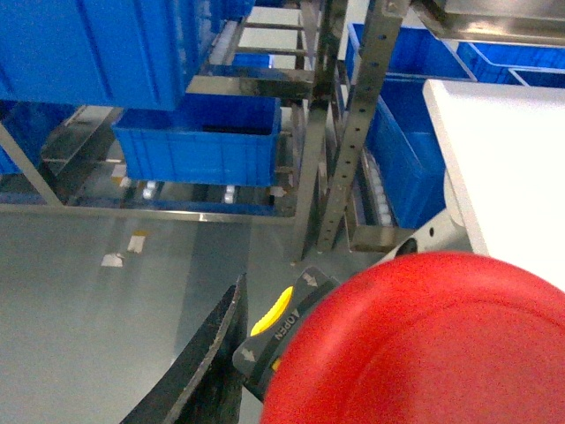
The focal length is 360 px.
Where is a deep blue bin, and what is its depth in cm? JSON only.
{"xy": [218, 139], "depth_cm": 91.6}
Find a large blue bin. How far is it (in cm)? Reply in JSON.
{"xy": [128, 53], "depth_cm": 44.9}
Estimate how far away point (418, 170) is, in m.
0.73
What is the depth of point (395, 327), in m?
0.07
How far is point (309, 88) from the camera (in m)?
0.66
